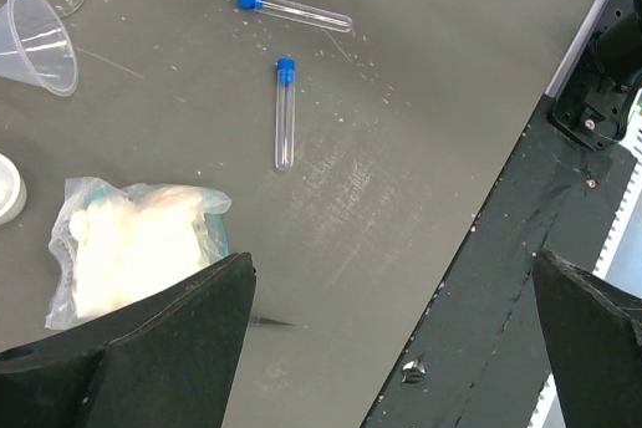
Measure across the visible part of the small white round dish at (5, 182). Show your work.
Actual size ≈ 3.9 cm
Opposite edges: (5, 157), (5, 223)
Size in pixels = 223 − 157 = 66 px
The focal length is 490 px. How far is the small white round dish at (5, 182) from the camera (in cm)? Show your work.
Depth = focal length × actual size / size in pixels = 490 × 3.9 / 66 = 29.0 cm
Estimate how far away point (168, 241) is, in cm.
29.7
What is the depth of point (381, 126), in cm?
38.7
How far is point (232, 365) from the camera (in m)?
0.13
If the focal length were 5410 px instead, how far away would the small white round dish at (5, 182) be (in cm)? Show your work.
Depth = focal length × actual size / size in pixels = 5410 × 3.9 / 66 = 319.7 cm
